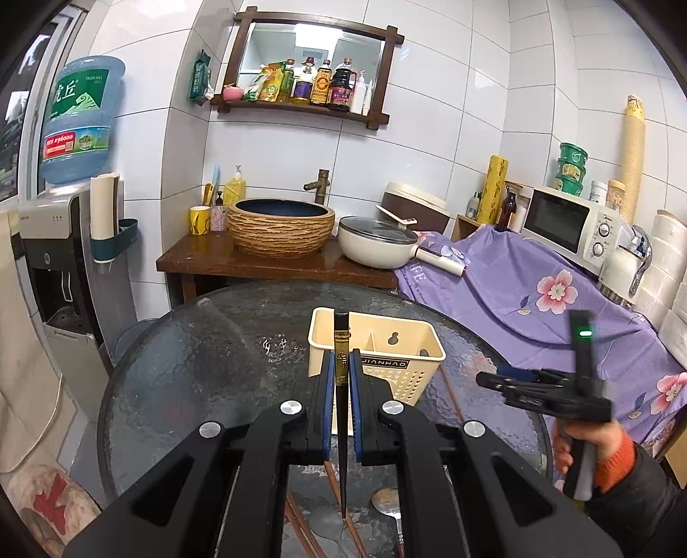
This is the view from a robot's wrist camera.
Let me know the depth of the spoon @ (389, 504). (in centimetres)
about 22.4 centimeters

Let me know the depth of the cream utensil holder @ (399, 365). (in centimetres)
about 25.7 centimeters

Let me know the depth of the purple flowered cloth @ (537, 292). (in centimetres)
about 75.0 centimeters

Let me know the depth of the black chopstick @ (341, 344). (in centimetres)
about 12.0 centimeters

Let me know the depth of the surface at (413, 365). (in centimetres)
about 25.7 centimeters

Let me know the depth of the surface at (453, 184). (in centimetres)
about 122.5 centimeters

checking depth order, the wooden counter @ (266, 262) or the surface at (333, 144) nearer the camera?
the wooden counter @ (266, 262)

